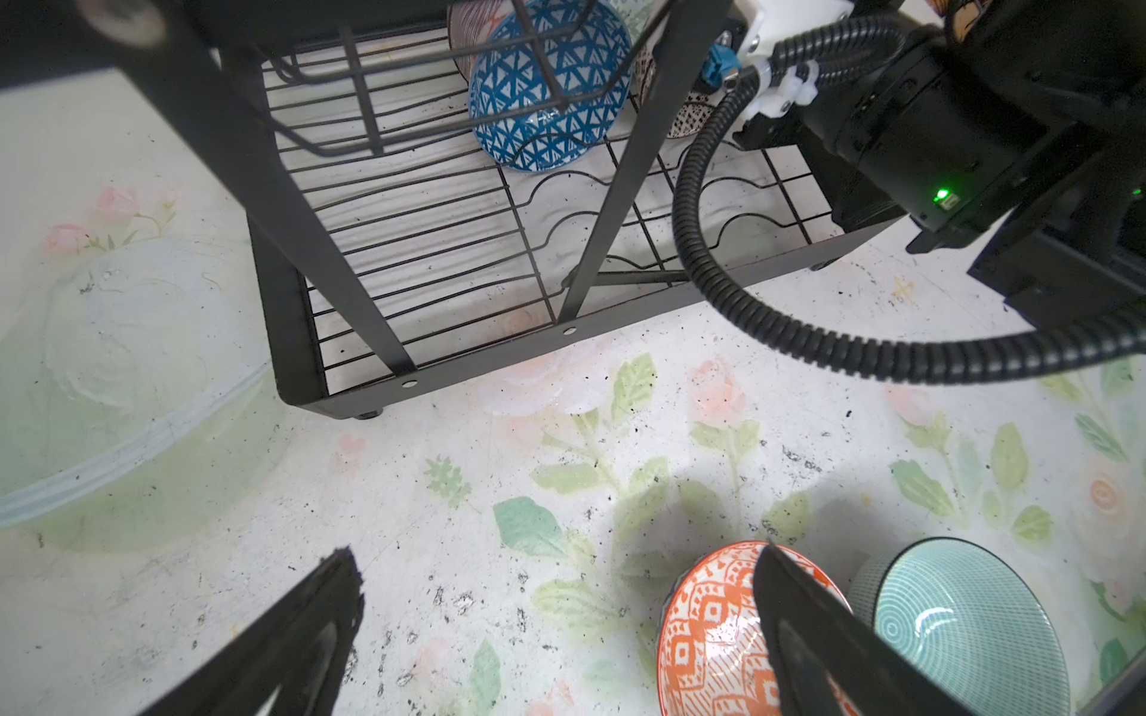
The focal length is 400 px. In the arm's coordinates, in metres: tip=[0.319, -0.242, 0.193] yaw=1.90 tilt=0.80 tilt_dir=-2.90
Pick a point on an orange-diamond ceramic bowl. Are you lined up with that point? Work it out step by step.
Orange-diamond ceramic bowl: at (714, 669)
Where the gripper would land, going straight down: (529, 522)
Gap right in the picture ~ 0.115 m
Gap up in the picture ~ -0.079 m
Picture right, in the arm's axes = (cos(yaw), sin(yaw)) = (cos(1.90), sin(1.90)) = (-0.323, 0.946)
Picture up, in the arm's axes = (-sin(yaw), cos(yaw)) = (-0.946, -0.323)
Move = gap right * picture right + gap up * picture up = 0.115 * (-0.323, 0.946) + (-0.079) * (-0.946, -0.323) = (0.038, 0.134) m
Goal = tip + move = (0.319, -0.242) + (0.038, 0.134) = (0.357, -0.108) m
Distance to move = sqrt(0.038**2 + 0.134**2) = 0.139 m
Lined up (within 0.02 m)? 0.139 >= 0.02, so no
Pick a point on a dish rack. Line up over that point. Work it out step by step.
Dish rack: at (439, 264)
Where the gripper would land, going straight down: (529, 522)
Gap right in the picture ~ -0.070 m
Gap up in the picture ~ 0.169 m
Picture right, in the arm's axes = (cos(yaw), sin(yaw)) = (cos(1.90), sin(1.90)) = (-0.323, 0.946)
Picture up, in the arm's axes = (-sin(yaw), cos(yaw)) = (-0.946, -0.323)
Move = gap right * picture right + gap up * picture up = -0.070 * (-0.323, 0.946) + 0.169 * (-0.946, -0.323) = (-0.137, -0.121) m
Goal = tip + move = (0.319, -0.242) + (-0.137, -0.121) = (0.182, -0.363) m
Distance to move = sqrt((-0.137)**2 + (-0.121)**2) = 0.183 m
Already lined up (within 0.02 m)? 0.183 >= 0.02, so no
